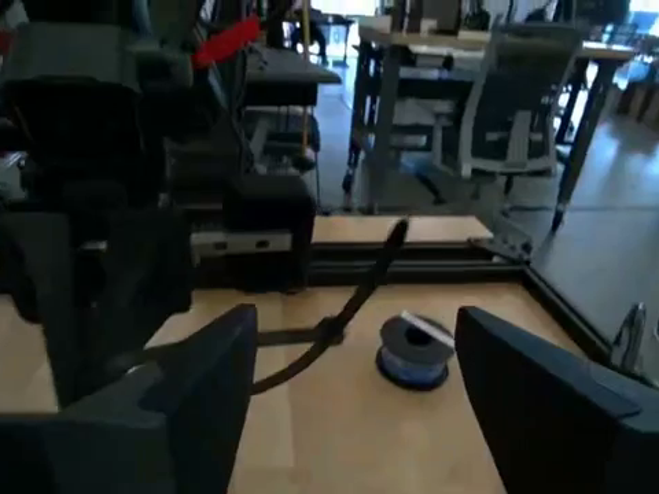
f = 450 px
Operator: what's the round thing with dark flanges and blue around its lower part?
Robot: a small spool
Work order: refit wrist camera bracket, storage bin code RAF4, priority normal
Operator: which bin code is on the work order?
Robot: The bin code is RAF4.
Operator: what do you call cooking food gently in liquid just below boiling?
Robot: simmering
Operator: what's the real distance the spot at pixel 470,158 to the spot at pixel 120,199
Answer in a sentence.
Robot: The distance separating the spot at pixel 470,158 and the spot at pixel 120,199 is roughly 218 cm.
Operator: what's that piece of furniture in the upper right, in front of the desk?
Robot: It's an office chair with a dark backrest.
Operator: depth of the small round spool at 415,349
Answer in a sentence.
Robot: The small round spool at 415,349 has a depth from the camera of 39 cm.
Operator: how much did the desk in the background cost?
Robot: can't tell from a photo
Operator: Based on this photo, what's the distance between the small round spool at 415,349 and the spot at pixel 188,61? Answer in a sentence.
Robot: Going straight from the small round spool at 415,349 to the spot at pixel 188,61 covers 29 cm.
